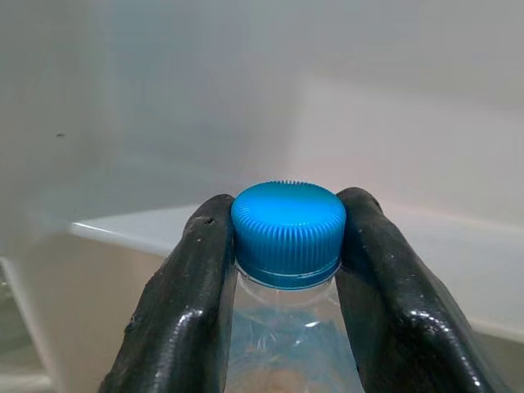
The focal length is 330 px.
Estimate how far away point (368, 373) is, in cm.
6.8
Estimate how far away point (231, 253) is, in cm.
7.4
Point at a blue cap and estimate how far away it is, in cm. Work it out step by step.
Location: (288, 223)
Opposite edges: (236, 235), (342, 235)
Apparent size = 342 - 236 = 106 px
True size: about 2.6 cm
Distance = focal length * true size / apparent size = 330 * 2.6 / 106 = 8.1 cm
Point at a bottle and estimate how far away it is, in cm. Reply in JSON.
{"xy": [281, 257], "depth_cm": 7.5}
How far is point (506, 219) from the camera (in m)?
0.171
